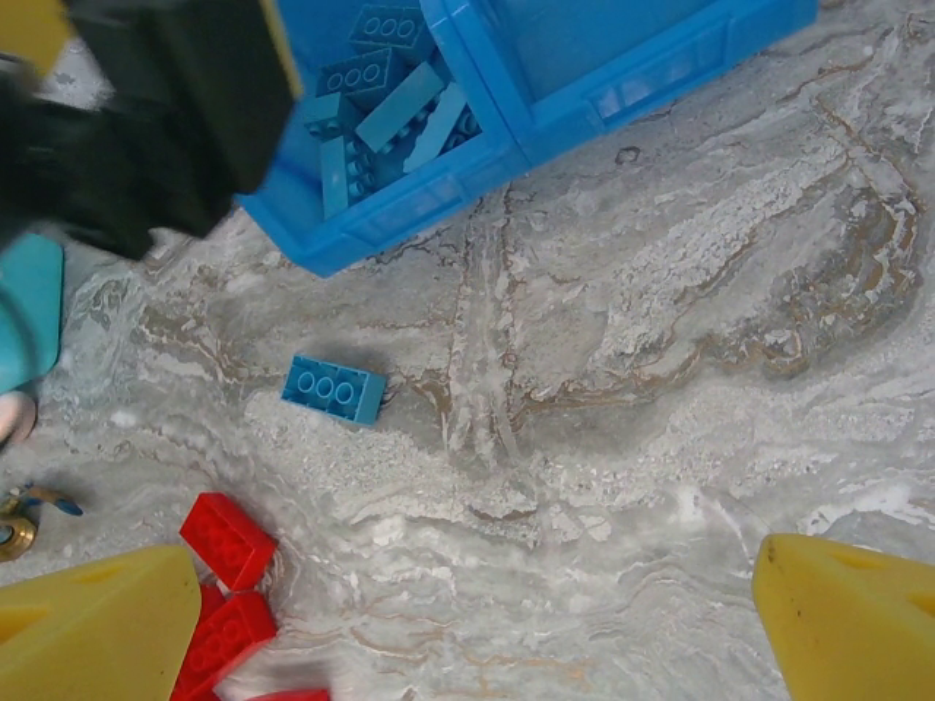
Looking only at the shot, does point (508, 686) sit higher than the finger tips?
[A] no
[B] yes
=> A
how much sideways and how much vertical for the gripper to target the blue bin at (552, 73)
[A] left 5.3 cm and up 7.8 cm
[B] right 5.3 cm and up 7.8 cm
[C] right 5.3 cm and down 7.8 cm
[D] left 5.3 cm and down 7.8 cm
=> B
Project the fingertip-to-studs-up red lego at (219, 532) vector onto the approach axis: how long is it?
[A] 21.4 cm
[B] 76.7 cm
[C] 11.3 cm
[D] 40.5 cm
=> A
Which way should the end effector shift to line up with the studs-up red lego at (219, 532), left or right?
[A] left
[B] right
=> A
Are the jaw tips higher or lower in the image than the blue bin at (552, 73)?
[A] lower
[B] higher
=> A
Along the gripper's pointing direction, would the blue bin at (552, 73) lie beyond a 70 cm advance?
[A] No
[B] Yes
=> A
